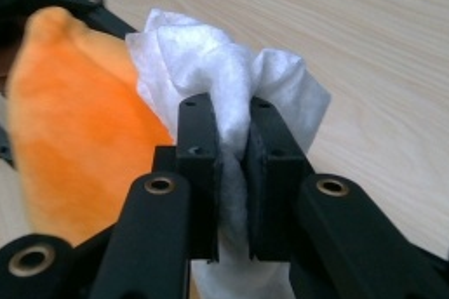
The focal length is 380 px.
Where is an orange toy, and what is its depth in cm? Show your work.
Position in the image: (87, 131)
Edges: (13, 149), (135, 89)
Size in pixels = sqrt((135 - 13)**2 + (149 - 89)**2) = 136 px
Physical size ~ 4.1 cm
Distance from the camera = focal length * physical size / size in pixels = 380 * 4.1 / 136 = 11.5 cm
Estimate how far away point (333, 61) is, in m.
0.266
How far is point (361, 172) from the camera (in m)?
0.205
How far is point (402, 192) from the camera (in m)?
0.191
